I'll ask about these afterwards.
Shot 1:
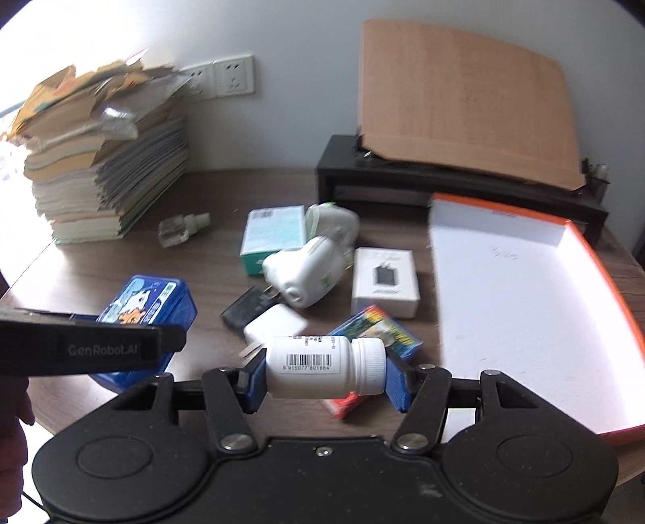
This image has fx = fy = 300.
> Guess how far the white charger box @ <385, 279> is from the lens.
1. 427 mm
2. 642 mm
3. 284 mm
3
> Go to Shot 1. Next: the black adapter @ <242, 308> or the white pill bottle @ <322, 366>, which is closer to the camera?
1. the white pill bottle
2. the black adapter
1
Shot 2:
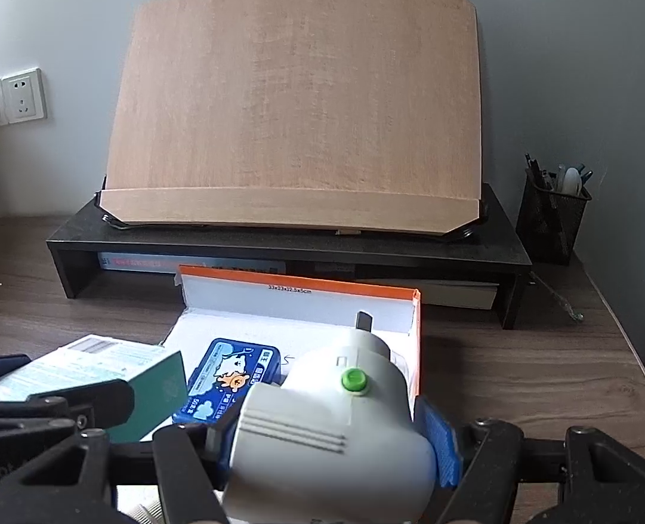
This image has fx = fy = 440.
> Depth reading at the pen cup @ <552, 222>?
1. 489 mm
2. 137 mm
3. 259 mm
1
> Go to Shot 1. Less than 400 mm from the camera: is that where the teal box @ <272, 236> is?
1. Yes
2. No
1
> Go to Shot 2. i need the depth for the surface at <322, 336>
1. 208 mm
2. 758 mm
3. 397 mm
3
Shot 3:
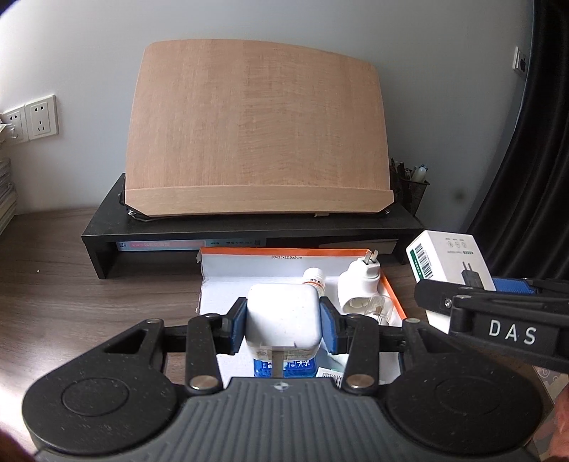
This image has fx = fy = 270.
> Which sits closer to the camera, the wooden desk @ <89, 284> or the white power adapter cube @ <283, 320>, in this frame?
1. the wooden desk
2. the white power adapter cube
2
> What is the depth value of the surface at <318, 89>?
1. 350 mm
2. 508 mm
1
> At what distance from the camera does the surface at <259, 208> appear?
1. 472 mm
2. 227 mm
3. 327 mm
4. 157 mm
3
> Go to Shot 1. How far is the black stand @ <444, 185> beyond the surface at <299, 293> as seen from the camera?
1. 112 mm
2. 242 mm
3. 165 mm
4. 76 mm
1
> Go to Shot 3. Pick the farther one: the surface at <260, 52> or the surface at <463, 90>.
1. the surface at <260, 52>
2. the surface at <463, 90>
2
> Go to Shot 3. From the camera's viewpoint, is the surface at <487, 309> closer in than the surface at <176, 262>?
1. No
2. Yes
2
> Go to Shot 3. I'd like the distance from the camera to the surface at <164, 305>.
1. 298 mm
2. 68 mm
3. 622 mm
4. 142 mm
1
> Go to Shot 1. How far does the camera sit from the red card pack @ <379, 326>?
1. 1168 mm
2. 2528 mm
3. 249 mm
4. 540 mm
3
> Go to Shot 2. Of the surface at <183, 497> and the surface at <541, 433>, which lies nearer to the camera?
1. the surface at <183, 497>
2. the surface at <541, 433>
1
